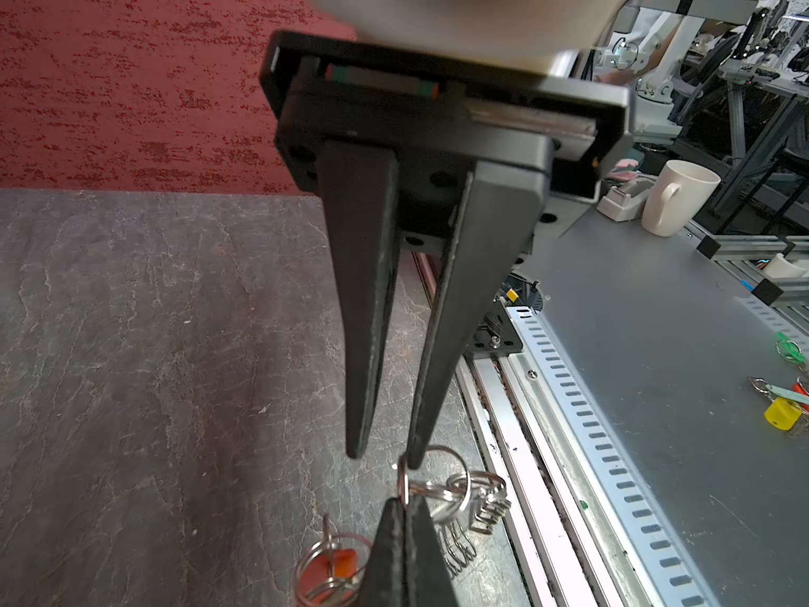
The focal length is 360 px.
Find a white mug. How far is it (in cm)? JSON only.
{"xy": [687, 182], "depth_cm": 56.7}
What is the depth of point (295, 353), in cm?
36.4
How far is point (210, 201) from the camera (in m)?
0.543
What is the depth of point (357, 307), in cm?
9.4
